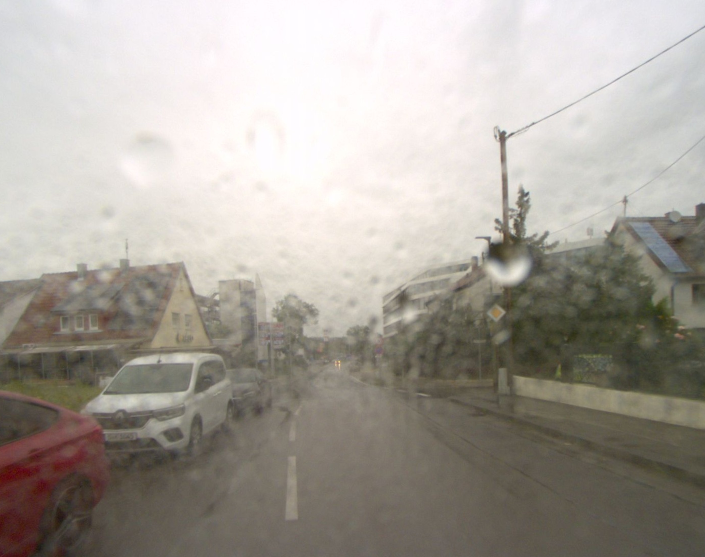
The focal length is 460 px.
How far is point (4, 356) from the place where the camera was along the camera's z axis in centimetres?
2788

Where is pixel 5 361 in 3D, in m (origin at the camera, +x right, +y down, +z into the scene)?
(-21.88, 5.22, 27.88)

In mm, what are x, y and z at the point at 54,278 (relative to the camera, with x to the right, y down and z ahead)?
(-23552, 141, 36283)

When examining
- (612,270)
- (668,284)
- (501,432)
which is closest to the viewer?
(501,432)

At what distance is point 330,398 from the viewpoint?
754 inches

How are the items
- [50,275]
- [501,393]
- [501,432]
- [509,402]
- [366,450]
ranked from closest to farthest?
1. [366,450]
2. [501,432]
3. [509,402]
4. [501,393]
5. [50,275]

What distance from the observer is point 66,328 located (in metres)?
32.0

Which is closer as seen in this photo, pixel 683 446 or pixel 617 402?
pixel 683 446

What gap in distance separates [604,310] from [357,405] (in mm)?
17319

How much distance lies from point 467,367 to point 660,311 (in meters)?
13.0

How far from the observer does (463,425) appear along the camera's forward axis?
443 inches

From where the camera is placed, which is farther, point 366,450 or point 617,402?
point 617,402

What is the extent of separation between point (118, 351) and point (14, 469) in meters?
26.5

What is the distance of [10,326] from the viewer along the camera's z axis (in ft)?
107

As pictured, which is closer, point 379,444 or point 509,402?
point 379,444

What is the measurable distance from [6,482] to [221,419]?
21.3 feet

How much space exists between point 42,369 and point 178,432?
26527 mm

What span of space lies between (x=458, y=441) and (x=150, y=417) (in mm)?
5911

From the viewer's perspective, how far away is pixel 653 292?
85.0ft

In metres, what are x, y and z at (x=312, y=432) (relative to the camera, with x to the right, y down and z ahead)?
(-0.92, 3.54, 10.12)

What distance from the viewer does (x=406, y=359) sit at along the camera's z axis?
37.4 metres

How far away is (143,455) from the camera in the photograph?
6.55 m

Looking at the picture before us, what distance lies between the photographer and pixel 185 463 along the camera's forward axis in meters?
7.14
